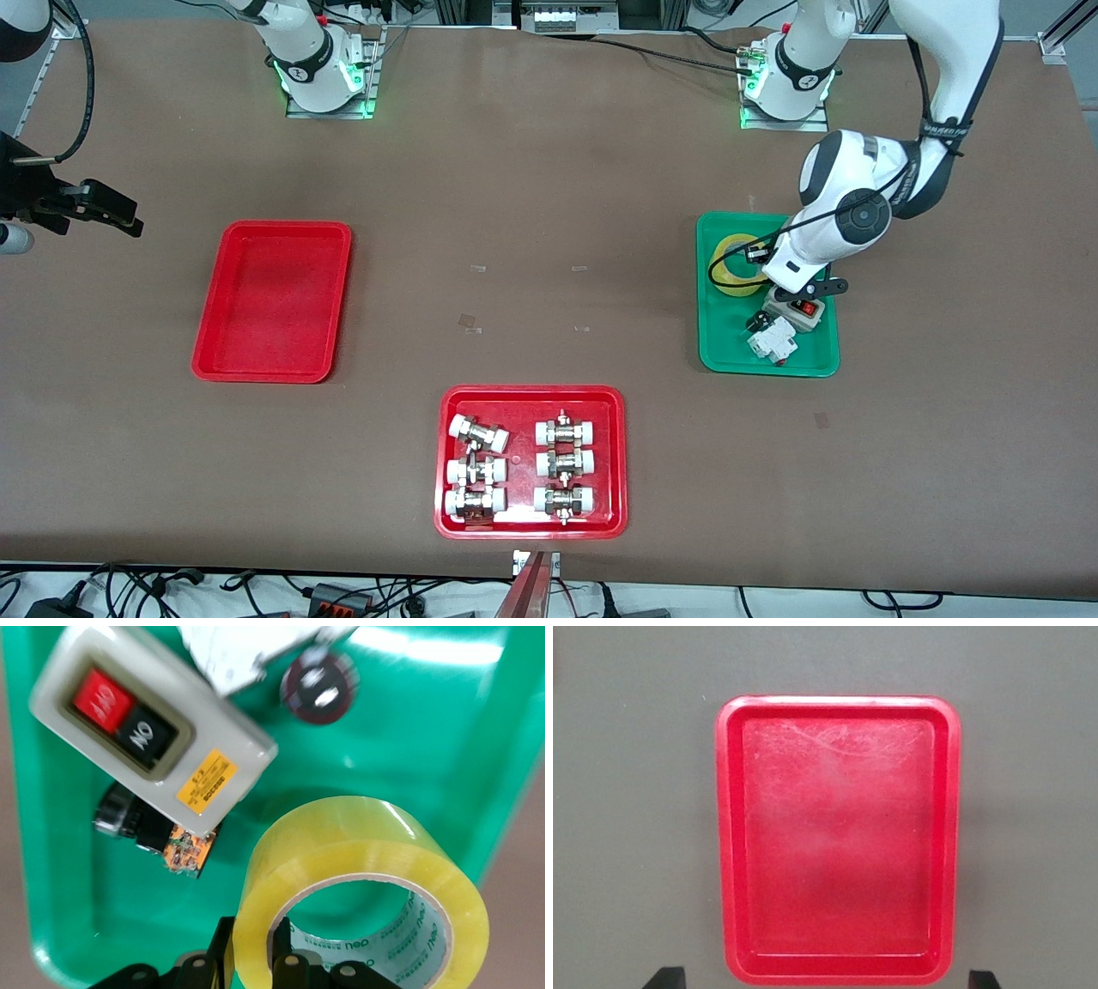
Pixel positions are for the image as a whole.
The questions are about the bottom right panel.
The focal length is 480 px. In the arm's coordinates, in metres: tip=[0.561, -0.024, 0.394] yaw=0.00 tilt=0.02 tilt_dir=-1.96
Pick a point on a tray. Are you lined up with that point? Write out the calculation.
Tray: pixel (730, 842)
Going straight down, the gripper lands at: (852, 813)
Error right in the picture ≈ -0.137 m
Error up in the picture ≈ -0.028 m
Picture right, in the arm's axes = (cos(yaw), sin(yaw)) = (cos(0.00), sin(0.00)) = (1.000, 0.000)
Picture up, in the arm's axes = (-sin(yaw), cos(yaw)) = (0.000, 1.000)
Move = error right · picture right + error up · picture up = -0.137 · (1.000, 0.000) + (-0.028) · (0.000, 1.000) = (-0.137, -0.028) m
Goal = tip + move = (0.561, -0.024) + (-0.137, -0.028) = (0.424, -0.052) m
Length of the move = √((-0.137)² + (-0.028)²) = 0.140 m
Lined up (within 0.02 m)? 0.140 ≥ 0.02, so no
